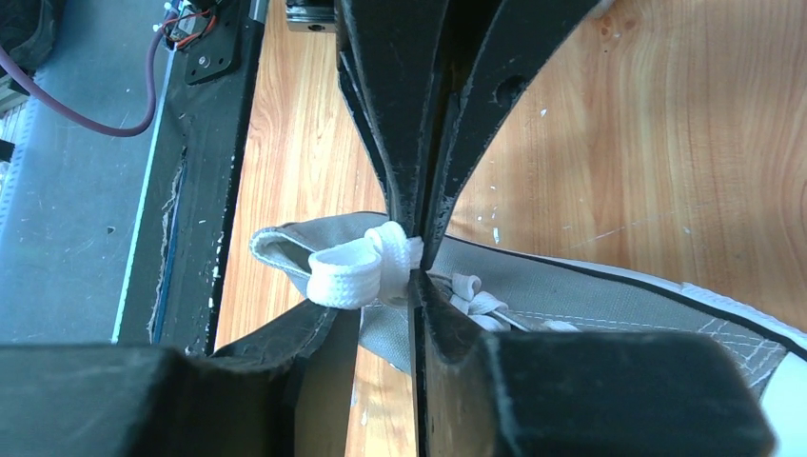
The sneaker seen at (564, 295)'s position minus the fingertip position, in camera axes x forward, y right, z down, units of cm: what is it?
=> 1.4, 7.2, 1.0
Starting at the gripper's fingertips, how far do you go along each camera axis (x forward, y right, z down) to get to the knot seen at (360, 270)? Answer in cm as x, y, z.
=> -4.4, -0.4, -0.7
